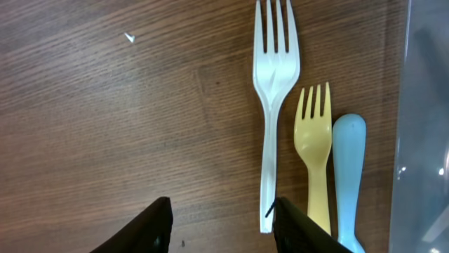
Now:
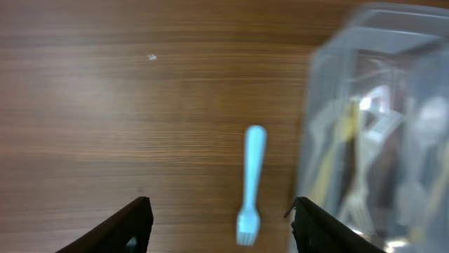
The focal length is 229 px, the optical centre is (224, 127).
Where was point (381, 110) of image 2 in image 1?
out of view
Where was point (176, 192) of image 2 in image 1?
[234, 237]
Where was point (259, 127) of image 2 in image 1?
[355, 117]
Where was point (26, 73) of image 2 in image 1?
out of view
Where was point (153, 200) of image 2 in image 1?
[205, 252]
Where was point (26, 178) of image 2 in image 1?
out of view
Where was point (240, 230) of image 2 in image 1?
out of view
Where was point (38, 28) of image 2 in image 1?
out of view
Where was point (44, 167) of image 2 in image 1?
[45, 241]
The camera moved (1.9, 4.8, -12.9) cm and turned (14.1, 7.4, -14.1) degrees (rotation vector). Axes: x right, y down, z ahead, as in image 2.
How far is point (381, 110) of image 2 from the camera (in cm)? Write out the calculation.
Match in image 1: out of view, so can't triangulate
Estimated depth ≈ 29.6 cm
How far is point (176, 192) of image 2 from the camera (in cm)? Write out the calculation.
Match in image 1: (234, 237)
Lens distortion: small
With the camera's turn undone = (234, 237) rotated by (-14.1, -7.4, 14.1) degrees = (164, 314)
Disparity in y = 314 − 192 = 122 px
Pixels from centre = 314 − 127 = 187 px
Depth = (focal length × move down − pixels from centre × move ahead) ÷ disparity = (229 × 4.8 − 187 × (-12.9)) ÷ 122 = (1099.2 − (-2412.3)) ÷ 122 = 3511.5 ÷ 122 = 28.8 cm
